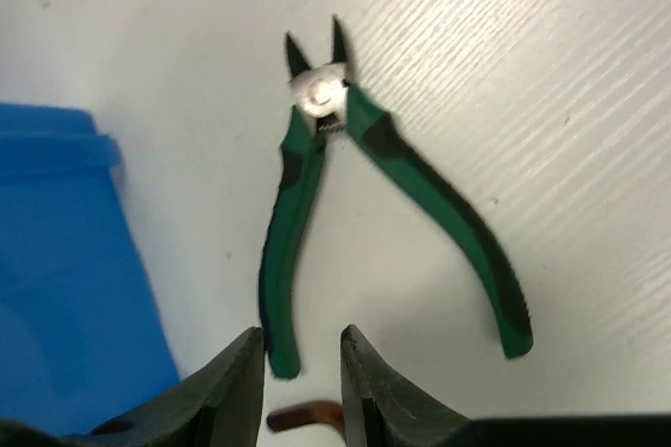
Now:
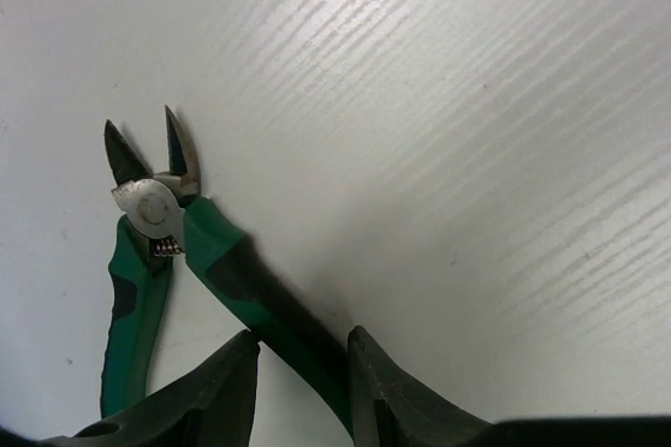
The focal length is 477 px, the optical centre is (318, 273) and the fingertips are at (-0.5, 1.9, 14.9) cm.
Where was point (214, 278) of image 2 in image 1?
[369, 141]
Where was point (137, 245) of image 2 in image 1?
[305, 125]
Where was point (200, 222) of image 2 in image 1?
[357, 99]
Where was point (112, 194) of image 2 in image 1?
[287, 84]
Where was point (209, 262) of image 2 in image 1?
[364, 129]
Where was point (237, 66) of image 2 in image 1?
out of view
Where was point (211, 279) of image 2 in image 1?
[366, 141]
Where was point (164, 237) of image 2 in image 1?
[328, 114]
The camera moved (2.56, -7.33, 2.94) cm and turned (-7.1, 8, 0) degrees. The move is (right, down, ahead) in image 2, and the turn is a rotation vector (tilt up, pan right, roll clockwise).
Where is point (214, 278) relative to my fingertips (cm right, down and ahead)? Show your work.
Match in image 1: (369, 141)
Lens distortion: small
Corrected for the turn = (369, 141) rotated by (7.1, -8, 0) degrees = (303, 76)
Parallax in y = 76 − 278 = -202 px
Pixels from centre = 76 − 273 = -197 px
Depth = (focal length × move down − pixels from centre × move ahead) ÷ parallax = (477 × (-7.33) − (-197) × 2.94) ÷ (-202) = (-3496.41 − (-579.18)) ÷ (-202) = -2917.23 ÷ (-202) = 14.4 cm
Right of the camera = (x − centre x) × depth ÷ focal length = (214 − 318) × 14.4 ÷ 477 = -3.1 cm
Down from the camera = (y − centre y) × depth ÷ focal length = (278 − 273) × 14.4 ÷ 477 = 0.2 cm
Offset = (right, down, depth) − fingertips = (-3.1, 0.2, 14.4) − (-0.5, 1.9, 14.9) = (-2.6, -1.7, -0.5) cm
Would the fingertips close on that exact spot? maybe
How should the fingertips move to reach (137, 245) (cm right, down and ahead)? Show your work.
Match in image 1: (305, 125)
Lens distortion: small
Corrected for the turn = (305, 125) rotated by (7.1, -8, 0) degrees = (235, 55)
Parallax in y = 55 − 245 = -190 px
Pixels from centre = 55 − 273 = -218 px
Depth = (focal length × move down − pixels from centre × move ahead) ÷ parallax = (477 × (-7.33) − (-218) × 2.94) ÷ (-190) = (-3496.41 − (-640.92)) ÷ (-190) = -2855.49 ÷ (-190) = 15.0 cm
Right of the camera = (x − centre x) × depth ÷ focal length = (137 − 318) × 15.0 ÷ 477 = -5.7 cm
Down from the camera = (y − centre y) × depth ÷ focal length = (245 − 273) × 15.0 ÷ 477 = -0.9 cm
Offset = (right, down, depth) − fingertips = (-5.7, -0.9, 15.0) − (-0.5, 1.9, 14.9) = (-5.2, -2.8, 0.1) cm
Would the fingertips close on that exact spot? no
